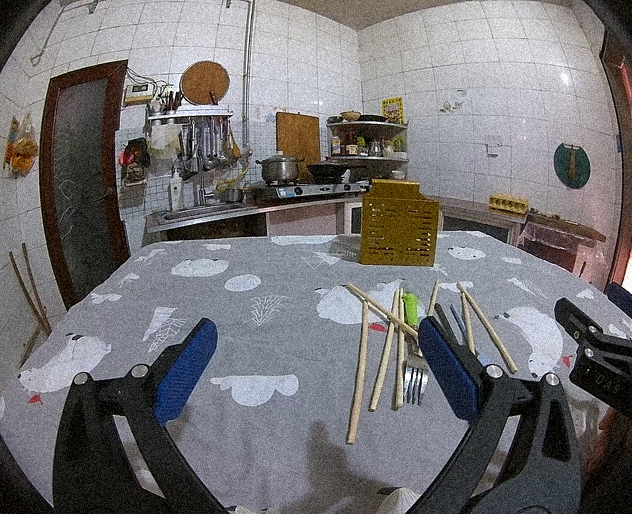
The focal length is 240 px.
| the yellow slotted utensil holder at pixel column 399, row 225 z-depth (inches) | 17.5 |
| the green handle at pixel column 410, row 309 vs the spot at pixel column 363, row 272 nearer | green handle at pixel column 410, row 309 |
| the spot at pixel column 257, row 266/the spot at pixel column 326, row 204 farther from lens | spot at pixel column 326, row 204 |
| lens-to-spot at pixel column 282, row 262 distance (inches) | 19.1 |
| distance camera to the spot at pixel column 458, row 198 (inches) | 70.3 |
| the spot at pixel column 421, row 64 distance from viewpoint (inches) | 63.9 |
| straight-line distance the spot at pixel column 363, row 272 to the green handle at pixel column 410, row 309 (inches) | 5.8 |
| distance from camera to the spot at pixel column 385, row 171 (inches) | 87.9 |
